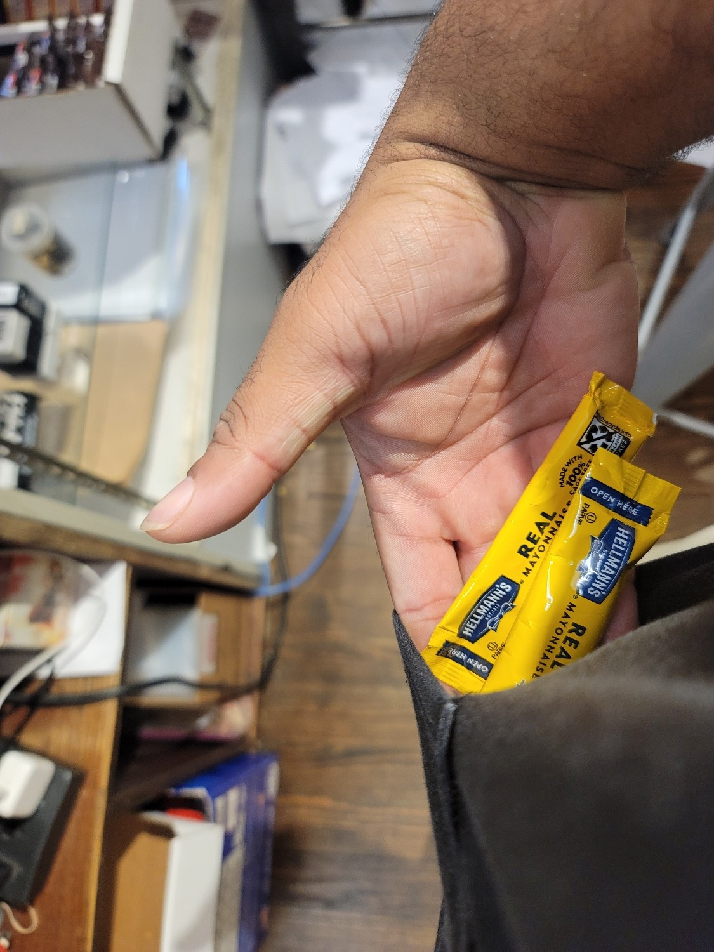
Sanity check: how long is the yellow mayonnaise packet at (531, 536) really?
Estimated 4.1 in.
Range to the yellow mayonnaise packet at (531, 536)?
8.0 in or so.
